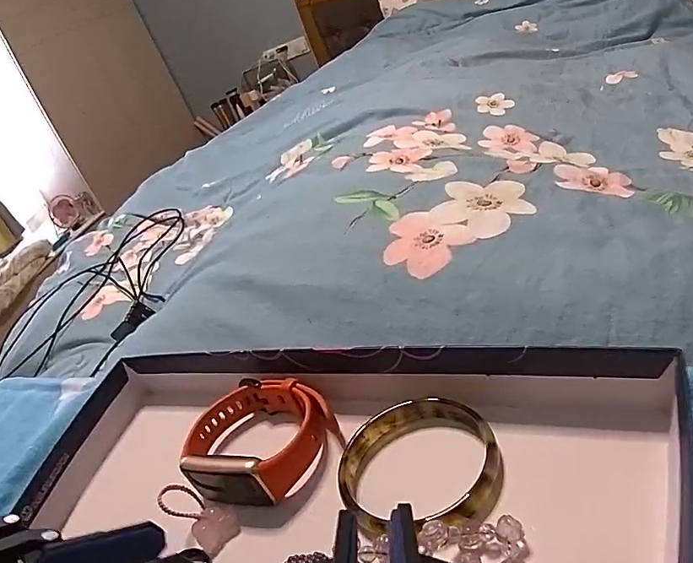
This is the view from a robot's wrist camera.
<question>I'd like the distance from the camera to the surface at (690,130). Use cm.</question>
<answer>58.5 cm</answer>
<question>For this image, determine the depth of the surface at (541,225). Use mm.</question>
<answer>415 mm</answer>
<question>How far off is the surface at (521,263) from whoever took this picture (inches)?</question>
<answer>15.2 in</answer>
